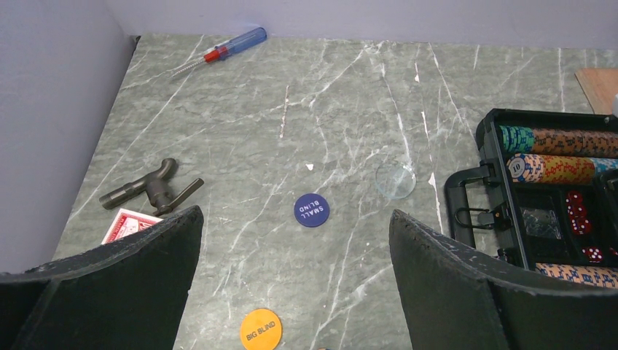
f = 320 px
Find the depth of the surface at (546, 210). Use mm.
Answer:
About 424 millimetres.
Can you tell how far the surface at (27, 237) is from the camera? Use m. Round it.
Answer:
About 0.39 metres.
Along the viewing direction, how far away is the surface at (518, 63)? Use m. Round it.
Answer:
About 0.56 metres.
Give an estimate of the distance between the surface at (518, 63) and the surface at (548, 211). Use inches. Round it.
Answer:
About 11 inches.
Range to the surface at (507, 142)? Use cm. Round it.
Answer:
About 43 centimetres.
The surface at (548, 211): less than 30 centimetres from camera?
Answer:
No.
